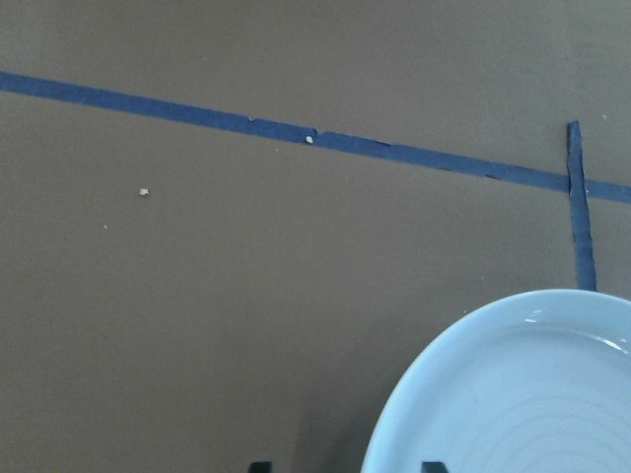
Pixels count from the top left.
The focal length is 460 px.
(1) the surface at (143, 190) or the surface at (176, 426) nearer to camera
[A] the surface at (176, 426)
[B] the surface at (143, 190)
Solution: [A] the surface at (176, 426)
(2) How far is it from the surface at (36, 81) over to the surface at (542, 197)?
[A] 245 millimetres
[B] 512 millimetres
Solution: [A] 245 millimetres
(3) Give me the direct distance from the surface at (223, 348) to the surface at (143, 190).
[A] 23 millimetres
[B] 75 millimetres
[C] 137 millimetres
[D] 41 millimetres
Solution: [B] 75 millimetres
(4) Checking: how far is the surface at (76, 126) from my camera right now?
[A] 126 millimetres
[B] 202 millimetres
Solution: [B] 202 millimetres
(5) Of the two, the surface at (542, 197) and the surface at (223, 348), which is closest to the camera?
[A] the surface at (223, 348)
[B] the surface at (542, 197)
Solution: [A] the surface at (223, 348)
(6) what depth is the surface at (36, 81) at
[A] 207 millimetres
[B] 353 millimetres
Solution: [A] 207 millimetres
